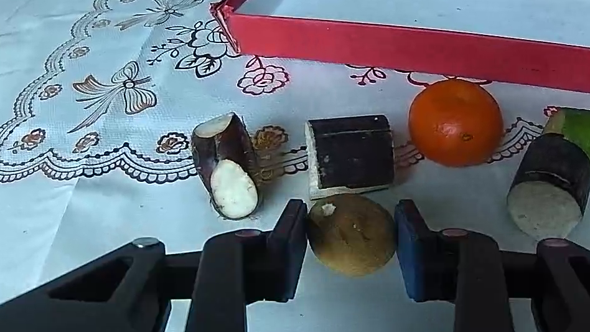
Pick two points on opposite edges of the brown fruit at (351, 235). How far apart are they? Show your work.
Real span ≈ 2.6 cm
Endpoints: (349, 193), (354, 277)
Span in pixels = √((354 − 349)² + (277 − 193)²) = 84 px
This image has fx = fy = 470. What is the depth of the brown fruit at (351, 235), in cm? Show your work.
Distance = focal length × real span ÷ span in pixels = 470 × 2.6 ÷ 84 = 14.5 cm
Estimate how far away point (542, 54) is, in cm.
24.9
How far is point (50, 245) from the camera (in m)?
0.17
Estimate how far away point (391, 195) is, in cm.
20.3
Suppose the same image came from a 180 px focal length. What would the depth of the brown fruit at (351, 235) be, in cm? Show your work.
Distance = focal length × real span ÷ span in pixels = 180 × 2.6 ÷ 84 = 5.6 cm
